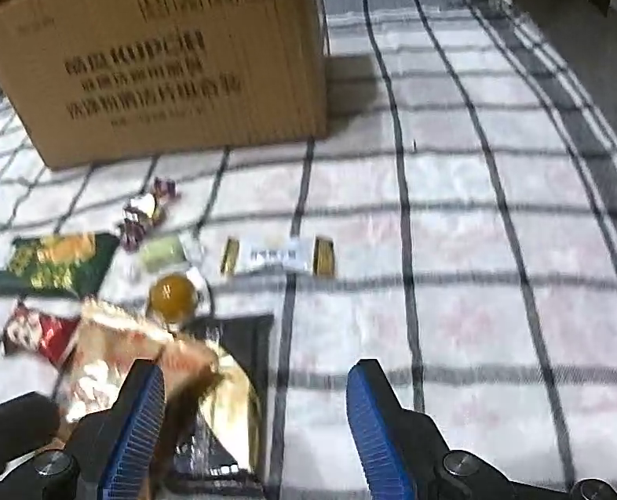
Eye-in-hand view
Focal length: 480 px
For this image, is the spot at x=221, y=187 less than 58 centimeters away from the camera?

yep

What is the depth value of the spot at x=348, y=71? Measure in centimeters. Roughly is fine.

Depth: 39 centimeters.

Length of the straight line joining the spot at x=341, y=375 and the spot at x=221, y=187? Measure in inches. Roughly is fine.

I get 6 inches.

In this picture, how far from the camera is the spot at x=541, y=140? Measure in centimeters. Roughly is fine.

That's 30 centimeters.

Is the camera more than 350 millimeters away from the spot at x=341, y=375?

nope

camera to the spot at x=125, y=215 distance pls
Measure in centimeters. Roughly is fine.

It's roughly 29 centimeters from the lens.

